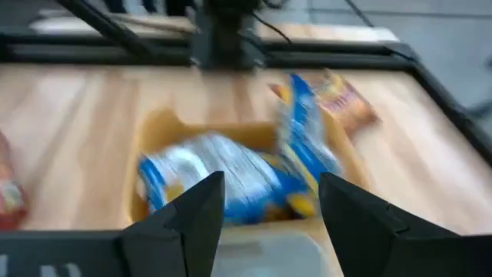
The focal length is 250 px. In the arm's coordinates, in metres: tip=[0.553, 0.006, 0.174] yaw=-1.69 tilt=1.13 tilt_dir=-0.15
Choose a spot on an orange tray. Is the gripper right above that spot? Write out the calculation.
Orange tray: at (146, 131)
Where the gripper would land: below the image
Offset right in the image ≈ -0.112 m
Offset up in the image ≈ 0.127 m
Image right, in the arm's axes = (cos(yaw), sin(yaw)) = (cos(-1.69), sin(-1.69)) = (-0.119, -0.993)
Image up, in the arm's axes = (-sin(yaw), cos(yaw)) = (0.993, -0.119)
Move = offset right × image right + offset up × image up = -0.112 × (-0.119, -0.993) + 0.127 × (0.993, -0.119) = (0.139, 0.096) m
Target = tip + move = (0.553, 0.006) + (0.139, 0.096) = (0.692, 0.102) m
Length of the move = √(0.139² + 0.096²) = 0.169 m
Lined up (within 0.02 m)? 0.169 ≥ 0.02, so no
